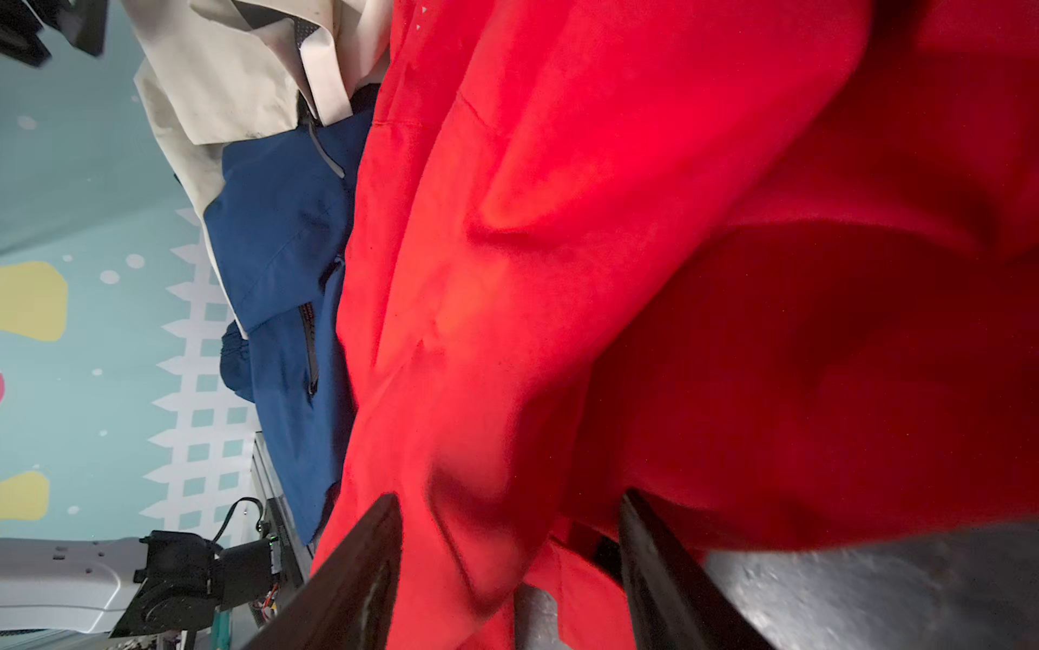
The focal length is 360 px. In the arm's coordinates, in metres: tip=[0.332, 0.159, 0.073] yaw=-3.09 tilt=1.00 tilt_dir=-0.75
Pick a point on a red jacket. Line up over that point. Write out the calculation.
Red jacket: pixel (687, 170)
Spot straight below the gripper: (513, 522)
Offset right in the image ≈ 0.053 m
Offset up in the image ≈ 0.068 m
Image right, in the arm's axes = (cos(yaw), sin(yaw)) = (cos(-3.09), sin(-3.09)) = (-0.999, -0.052)
Image up, in the arm's axes = (-sin(yaw), cos(yaw)) = (0.052, -0.999)
Move = offset right × image right + offset up × image up = 0.053 × (-0.999, -0.052) + 0.068 × (0.052, -0.999) = (-0.049, -0.071) m
New position = tip + move = (0.332, 0.159) + (-0.049, -0.071) = (0.283, 0.088) m
Distance to move = √((-0.049)² + (-0.071)²) = 0.086 m
Lined up to begin with (within 0.02 m)? 0.086 ≥ 0.02, so no
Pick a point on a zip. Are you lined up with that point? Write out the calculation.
Zip: pixel (304, 307)
Spot straight below the gripper: (513, 522)
Offset right in the image ≈ -0.351 m
Offset up in the image ≈ 0.106 m
Image right, in the arm's axes = (cos(yaw), sin(yaw)) = (cos(-3.09), sin(-3.09)) = (-0.999, -0.052)
Image up, in the arm's axes = (-sin(yaw), cos(yaw)) = (0.052, -0.999)
Move = offset right × image right + offset up × image up = -0.351 × (-0.999, -0.052) + 0.106 × (0.052, -0.999) = (0.356, -0.088) m
New position = tip + move = (0.332, 0.159) + (0.356, -0.088) = (0.688, 0.071) m
Distance to move = √(0.356² + (-0.088)²) = 0.367 m
Lined up (within 0.02 m)? 0.367 ≥ 0.02, so no
